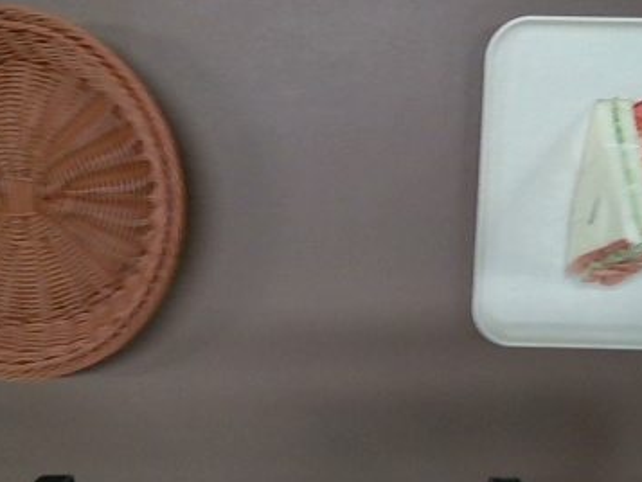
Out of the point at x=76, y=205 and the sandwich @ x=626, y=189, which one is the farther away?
The point at x=76, y=205
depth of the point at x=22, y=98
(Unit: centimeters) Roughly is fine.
58 cm
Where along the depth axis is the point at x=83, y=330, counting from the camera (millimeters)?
584 mm
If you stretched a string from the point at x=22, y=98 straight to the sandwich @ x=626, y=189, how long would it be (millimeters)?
475 mm
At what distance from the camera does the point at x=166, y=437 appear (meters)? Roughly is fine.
0.63 m
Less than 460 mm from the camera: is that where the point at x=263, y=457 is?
Nope
